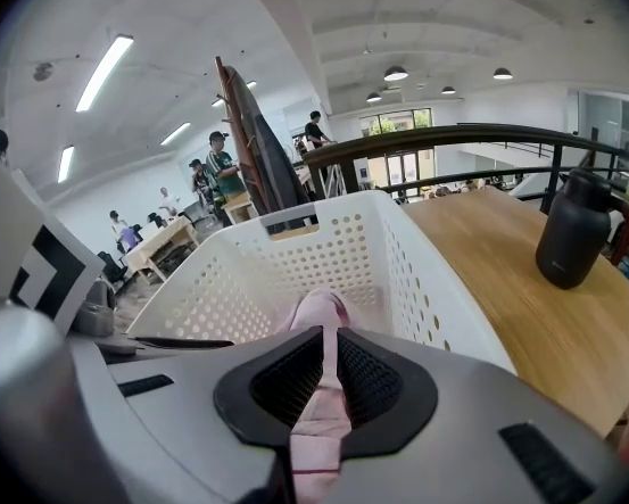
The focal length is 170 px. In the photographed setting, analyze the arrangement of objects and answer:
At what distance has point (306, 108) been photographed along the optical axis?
12.719 feet

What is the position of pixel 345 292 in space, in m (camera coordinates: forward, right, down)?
(0.276, 0.050, 0.068)

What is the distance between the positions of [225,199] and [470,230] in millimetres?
2571

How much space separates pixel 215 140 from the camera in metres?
1.746

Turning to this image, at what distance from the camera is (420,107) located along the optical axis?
14.229 feet

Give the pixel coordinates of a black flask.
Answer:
[578, 229]

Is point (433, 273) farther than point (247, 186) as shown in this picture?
No

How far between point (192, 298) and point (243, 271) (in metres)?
0.100

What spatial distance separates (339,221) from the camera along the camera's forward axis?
0.214 metres

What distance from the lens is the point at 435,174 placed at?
5.485m

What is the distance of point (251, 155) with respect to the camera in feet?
2.889

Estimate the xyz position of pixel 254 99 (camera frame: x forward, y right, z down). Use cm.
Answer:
(77.5, -37.5, -88.5)

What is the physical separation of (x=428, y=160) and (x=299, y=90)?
5296mm

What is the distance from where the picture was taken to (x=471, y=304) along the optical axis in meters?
0.068

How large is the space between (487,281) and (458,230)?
0.197 metres

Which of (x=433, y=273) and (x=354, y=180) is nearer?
(x=433, y=273)

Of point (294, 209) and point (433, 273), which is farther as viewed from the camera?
point (294, 209)

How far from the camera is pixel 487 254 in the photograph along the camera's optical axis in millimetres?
283
